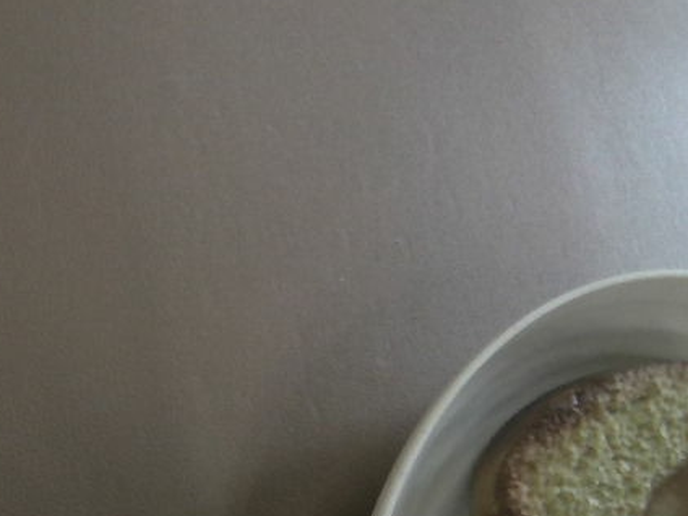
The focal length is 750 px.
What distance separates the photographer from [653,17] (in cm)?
30.2

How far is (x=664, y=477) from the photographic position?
0.546 ft

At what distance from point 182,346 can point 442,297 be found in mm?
75

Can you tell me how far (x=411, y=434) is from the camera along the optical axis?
172mm

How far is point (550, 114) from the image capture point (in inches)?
10.14

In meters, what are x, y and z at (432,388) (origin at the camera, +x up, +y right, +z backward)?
(-0.034, 0.023, -0.198)

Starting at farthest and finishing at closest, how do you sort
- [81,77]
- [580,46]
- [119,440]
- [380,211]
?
[580,46] > [380,211] > [81,77] > [119,440]

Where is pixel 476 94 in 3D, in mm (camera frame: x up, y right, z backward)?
(51, 41, -245)

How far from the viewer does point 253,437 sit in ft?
0.564

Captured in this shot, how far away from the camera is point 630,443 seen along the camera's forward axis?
0.554 ft

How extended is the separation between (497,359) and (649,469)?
40 millimetres

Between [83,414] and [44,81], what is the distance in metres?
0.081

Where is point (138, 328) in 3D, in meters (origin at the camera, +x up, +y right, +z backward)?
(-0.016, -0.047, -0.169)

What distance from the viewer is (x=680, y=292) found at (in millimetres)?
204

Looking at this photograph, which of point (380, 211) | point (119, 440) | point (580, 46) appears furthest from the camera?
point (580, 46)

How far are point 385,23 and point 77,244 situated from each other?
4.77 inches

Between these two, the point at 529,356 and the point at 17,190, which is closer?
the point at 17,190

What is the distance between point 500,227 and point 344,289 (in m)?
0.059

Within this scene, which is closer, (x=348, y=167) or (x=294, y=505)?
(x=294, y=505)

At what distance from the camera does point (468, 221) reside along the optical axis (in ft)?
0.738

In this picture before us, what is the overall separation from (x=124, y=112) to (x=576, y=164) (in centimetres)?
14.7

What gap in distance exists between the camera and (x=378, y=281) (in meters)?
0.203

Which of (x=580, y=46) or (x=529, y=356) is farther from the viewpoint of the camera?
(x=580, y=46)
